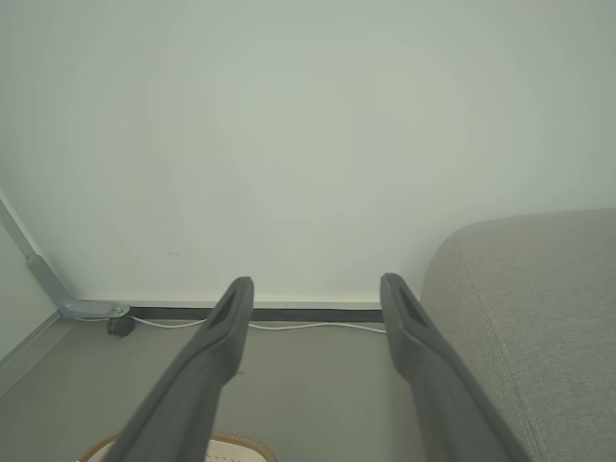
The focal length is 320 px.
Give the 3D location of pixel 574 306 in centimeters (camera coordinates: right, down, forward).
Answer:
(23.3, 6.5, 26.2)

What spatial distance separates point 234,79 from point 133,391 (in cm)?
69.1

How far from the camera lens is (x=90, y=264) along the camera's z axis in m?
0.845

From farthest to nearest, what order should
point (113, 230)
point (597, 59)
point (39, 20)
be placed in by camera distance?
point (113, 230), point (39, 20), point (597, 59)

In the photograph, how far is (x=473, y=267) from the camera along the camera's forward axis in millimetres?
374

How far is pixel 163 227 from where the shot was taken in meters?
0.744

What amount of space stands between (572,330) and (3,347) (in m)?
1.093

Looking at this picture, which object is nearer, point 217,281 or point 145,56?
point 145,56

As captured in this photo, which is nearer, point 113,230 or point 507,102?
point 507,102

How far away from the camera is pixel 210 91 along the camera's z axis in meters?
0.576

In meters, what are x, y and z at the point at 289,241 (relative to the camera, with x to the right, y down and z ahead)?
(-0.043, 0.023, 0.708)

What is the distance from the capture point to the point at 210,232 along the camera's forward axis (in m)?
0.729

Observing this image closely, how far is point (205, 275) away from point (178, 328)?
0.630 ft

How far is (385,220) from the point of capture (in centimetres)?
64.4

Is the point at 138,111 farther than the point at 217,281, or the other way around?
the point at 217,281

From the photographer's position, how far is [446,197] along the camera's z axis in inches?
23.61

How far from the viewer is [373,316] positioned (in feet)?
2.510

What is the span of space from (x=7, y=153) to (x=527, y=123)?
3.458ft

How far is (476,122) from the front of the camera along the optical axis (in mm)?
528

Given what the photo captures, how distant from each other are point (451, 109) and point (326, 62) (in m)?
0.217

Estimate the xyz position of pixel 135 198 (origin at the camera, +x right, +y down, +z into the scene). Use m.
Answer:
(-0.389, -0.073, 0.716)

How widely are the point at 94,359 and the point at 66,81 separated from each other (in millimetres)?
652

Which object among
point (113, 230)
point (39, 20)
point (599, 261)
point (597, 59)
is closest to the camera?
point (599, 261)
